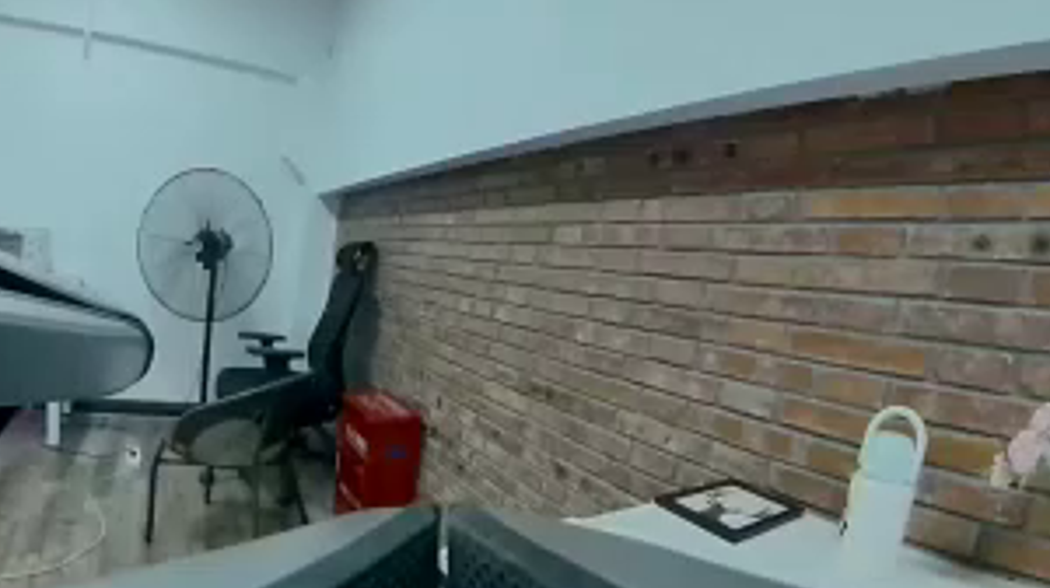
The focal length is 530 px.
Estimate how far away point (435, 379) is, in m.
1.85
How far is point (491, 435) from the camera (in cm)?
151.9
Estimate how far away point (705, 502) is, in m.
0.74
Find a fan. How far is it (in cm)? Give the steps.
Location: (204, 236)
Edges: (162, 301), (269, 250)
Size in pixels = √((269 − 162)² + (301 − 250)²) = 119 px
True size ≈ 62.8 cm
Depth = focal length × true size ÷ size in pixels = 530 × 62.8 ÷ 119 = 279.7 cm
